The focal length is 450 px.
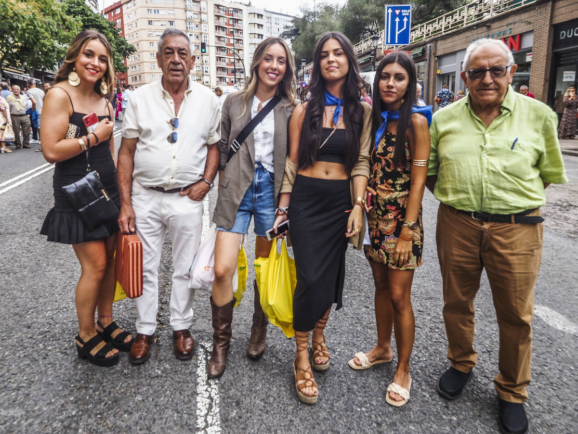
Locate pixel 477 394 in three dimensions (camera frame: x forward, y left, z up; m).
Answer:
(2.66, -1.10, -1.03)

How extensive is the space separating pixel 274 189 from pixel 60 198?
131cm

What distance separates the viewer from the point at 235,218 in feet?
9.32

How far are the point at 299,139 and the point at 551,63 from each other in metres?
21.3

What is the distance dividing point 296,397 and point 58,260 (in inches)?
134

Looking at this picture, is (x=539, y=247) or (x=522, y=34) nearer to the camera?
(x=539, y=247)

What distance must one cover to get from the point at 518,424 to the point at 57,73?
127 inches

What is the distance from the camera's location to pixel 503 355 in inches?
98.8

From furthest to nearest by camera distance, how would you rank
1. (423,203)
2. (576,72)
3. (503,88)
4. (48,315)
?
(576,72) > (423,203) > (48,315) > (503,88)

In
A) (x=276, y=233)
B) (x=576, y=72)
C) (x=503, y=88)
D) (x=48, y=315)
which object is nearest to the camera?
(x=503, y=88)

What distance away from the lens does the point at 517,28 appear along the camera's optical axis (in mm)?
21799

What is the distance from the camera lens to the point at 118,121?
1226 inches

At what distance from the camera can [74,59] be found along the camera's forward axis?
264 cm

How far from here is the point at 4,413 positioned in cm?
237

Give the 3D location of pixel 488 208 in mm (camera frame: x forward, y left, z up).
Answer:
(2427, -1059, 46)

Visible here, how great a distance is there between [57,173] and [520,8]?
2417 cm

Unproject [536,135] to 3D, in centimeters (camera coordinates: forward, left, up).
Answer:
(236, -128, 42)

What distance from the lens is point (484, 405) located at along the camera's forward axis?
256 centimetres

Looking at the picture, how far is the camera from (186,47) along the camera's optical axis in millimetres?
2799

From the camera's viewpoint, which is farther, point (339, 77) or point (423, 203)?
point (423, 203)

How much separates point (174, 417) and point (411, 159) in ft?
6.25

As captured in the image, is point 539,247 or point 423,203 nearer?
point 539,247

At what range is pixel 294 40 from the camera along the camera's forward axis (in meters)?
72.2
